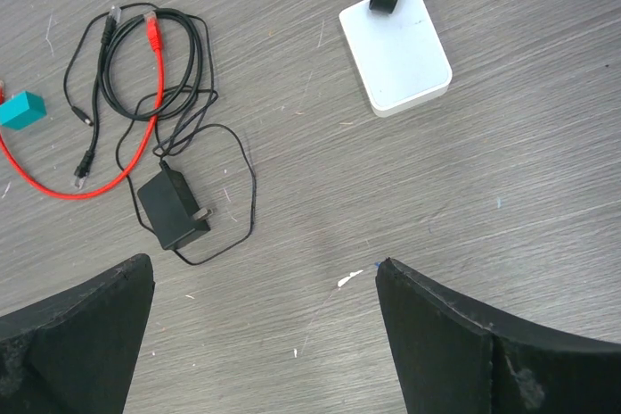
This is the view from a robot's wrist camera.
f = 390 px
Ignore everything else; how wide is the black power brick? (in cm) 5
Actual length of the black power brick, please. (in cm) 8
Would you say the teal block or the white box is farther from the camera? teal block
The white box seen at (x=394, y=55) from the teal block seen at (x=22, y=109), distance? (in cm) 43
